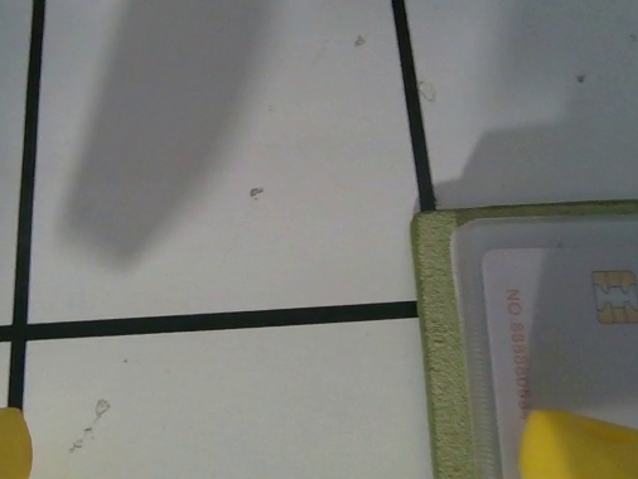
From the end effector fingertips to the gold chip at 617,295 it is 0.08 metres.
